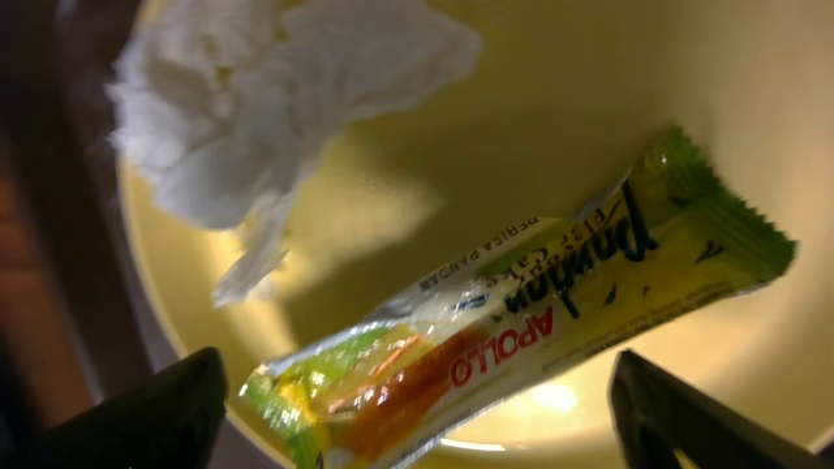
Straight-line range from the fingertips to the yellow plate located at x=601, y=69: 3 inches.
